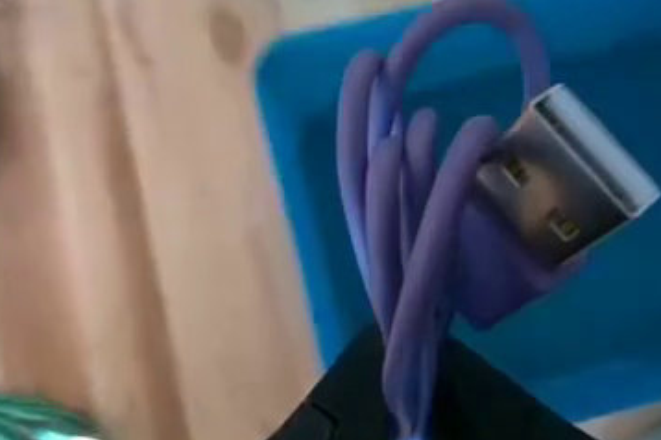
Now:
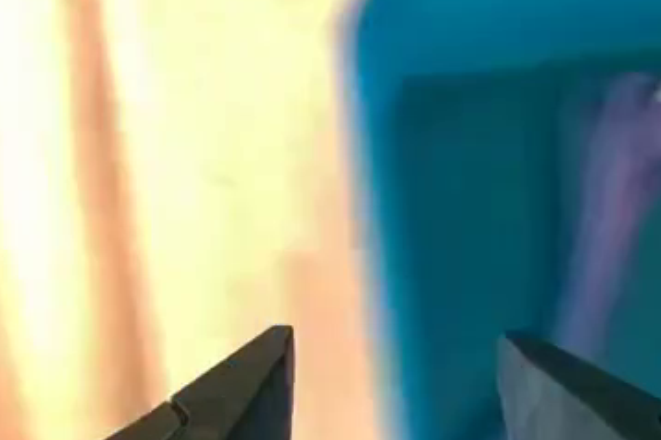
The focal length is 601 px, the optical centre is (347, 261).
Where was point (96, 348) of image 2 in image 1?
[126, 305]
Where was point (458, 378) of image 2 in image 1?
[363, 295]
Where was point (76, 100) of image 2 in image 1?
[107, 151]
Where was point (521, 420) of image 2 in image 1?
on the gripper
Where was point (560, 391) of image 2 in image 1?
on the gripper
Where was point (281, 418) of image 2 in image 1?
on the gripper
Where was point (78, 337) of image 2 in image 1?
[114, 299]
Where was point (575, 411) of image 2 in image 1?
on the gripper
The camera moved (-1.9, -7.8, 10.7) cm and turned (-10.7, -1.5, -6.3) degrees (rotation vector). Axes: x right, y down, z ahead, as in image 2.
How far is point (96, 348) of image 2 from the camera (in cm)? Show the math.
Match in image 1: (126, 305)
Lens distortion: small
Corrected for the turn = (126, 305) rotated by (10.7, 1.5, 6.3) degrees = (145, 169)
Shift in y = 169 - 348 = -179 px
Pixels from centre = 169 - 261 = -92 px
Depth = (focal length · move down - pixels from centre · move ahead) / shift = (601 · (-7.8) - (-92) · 10.7) / (-179) = (-4687.8 - (-984.4)) / (-179) = -3703.4 / (-179) = 20.7 cm
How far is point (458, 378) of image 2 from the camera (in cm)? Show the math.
Match in image 1: (363, 295)
Lens distortion: small
Corrected for the turn = (363, 295) rotated by (10.7, 1.5, 6.3) degrees = (381, 185)
Shift in y = 185 - 378 = -193 px
Pixels from centre = 185 - 261 = -76 px
Depth = (focal length · move down - pixels from centre · move ahead) / shift = (601 · (-7.8) - (-76) · 10.7) / (-193) = (-4687.8 - (-813.2)) / (-193) = -3874.6 / (-193) = 20.1 cm
